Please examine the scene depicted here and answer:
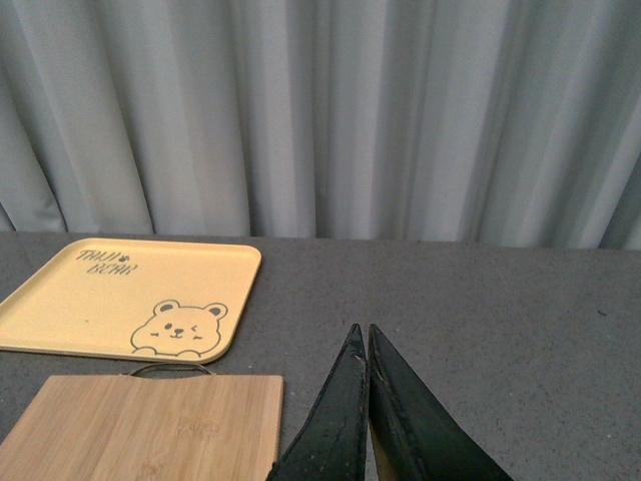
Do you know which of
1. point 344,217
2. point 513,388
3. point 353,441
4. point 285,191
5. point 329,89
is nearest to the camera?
point 353,441

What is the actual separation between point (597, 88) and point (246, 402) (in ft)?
1.958

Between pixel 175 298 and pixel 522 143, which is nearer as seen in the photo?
pixel 175 298

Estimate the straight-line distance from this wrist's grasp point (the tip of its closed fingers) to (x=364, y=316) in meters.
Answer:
0.407

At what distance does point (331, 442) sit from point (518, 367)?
0.436m

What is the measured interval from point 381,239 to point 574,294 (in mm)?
286

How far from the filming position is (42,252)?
0.615 meters

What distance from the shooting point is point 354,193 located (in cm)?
64.0

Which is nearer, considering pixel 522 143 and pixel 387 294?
pixel 387 294

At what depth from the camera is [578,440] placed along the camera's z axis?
35.9cm

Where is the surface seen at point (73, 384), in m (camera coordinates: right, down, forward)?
(-0.245, 0.137, 0.391)

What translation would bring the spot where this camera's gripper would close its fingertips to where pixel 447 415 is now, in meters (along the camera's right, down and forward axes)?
(0.014, 0.007, -0.030)

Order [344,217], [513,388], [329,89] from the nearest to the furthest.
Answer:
1. [513,388]
2. [329,89]
3. [344,217]

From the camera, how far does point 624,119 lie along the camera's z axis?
1.781 ft

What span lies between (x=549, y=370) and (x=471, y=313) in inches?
4.24

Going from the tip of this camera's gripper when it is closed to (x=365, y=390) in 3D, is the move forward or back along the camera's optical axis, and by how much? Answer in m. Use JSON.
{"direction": "back", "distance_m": 0.023}

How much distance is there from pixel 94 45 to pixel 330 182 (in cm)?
36.9

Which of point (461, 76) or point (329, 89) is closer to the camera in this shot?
point (461, 76)

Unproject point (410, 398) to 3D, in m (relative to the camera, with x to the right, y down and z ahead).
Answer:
(0.016, 0.028, 0.073)

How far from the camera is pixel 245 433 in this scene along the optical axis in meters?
0.346

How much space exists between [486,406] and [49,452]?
395 millimetres

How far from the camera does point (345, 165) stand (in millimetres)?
625

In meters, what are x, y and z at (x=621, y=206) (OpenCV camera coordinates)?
(0.475, -0.061, 0.624)

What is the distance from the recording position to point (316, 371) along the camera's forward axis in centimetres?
42.3

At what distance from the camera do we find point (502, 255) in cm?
62.6

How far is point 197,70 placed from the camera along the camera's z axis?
1.689 ft

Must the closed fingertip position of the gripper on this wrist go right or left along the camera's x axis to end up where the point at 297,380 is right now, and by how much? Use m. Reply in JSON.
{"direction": "left", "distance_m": 0.032}
